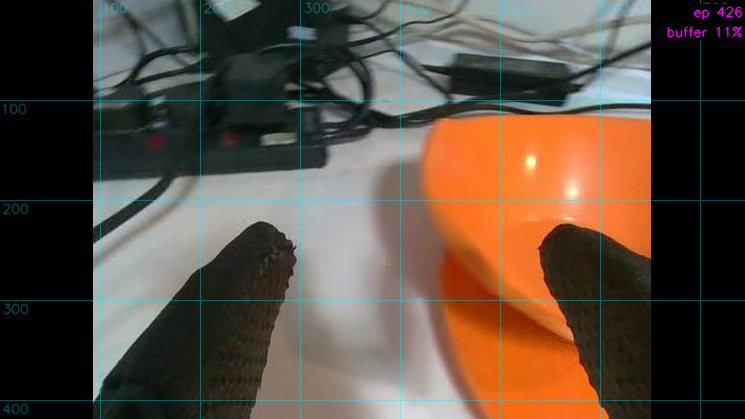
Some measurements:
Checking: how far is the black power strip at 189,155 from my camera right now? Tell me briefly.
Measured from the camera, the black power strip at 189,155 is 310 millimetres away.
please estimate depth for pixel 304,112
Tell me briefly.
Relative to the camera, pixel 304,112 sits at a depth of 346 millimetres.
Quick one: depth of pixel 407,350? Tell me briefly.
Pixel 407,350 is at a depth of 196 millimetres.
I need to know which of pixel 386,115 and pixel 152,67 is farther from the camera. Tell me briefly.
Ranking pixel 386,115 and pixel 152,67 by depth, the farther comes out as pixel 152,67.
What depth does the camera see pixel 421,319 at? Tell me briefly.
From the viewpoint of this photo, pixel 421,319 is 211 millimetres away.
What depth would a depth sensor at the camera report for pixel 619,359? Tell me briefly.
The camera sees pixel 619,359 at a depth of 70 millimetres.
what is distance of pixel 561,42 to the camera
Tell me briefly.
Along the camera's viewing axis, pixel 561,42 is 454 millimetres out.
